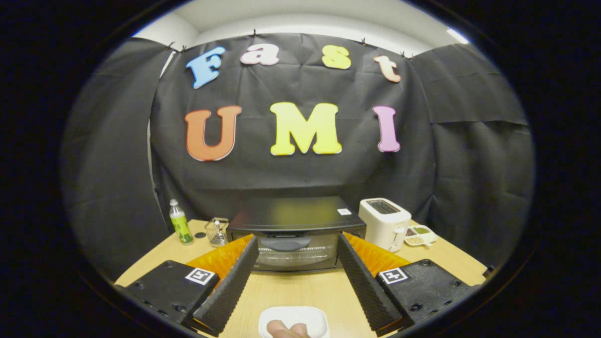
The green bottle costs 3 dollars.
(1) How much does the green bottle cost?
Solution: The green bottle costs 3 dollars.
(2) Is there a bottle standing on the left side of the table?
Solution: Yes, a bottle is standing on the left side of the table.
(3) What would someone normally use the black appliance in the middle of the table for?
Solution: heating or cooking food
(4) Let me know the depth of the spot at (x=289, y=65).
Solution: approximately 30.5 inches
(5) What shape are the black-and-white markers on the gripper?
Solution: square
